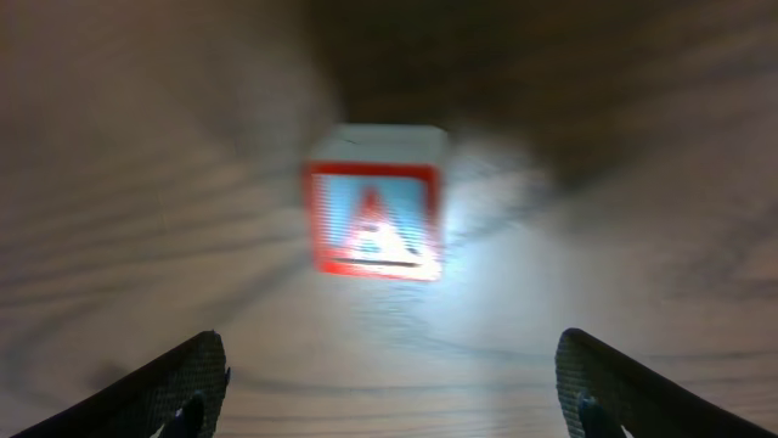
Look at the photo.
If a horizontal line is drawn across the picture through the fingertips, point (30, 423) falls below it.
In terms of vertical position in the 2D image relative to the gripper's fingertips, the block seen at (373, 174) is further up.
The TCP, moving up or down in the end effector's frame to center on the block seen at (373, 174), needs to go 0.04 meters up.
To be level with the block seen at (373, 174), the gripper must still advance 0.01 meters.
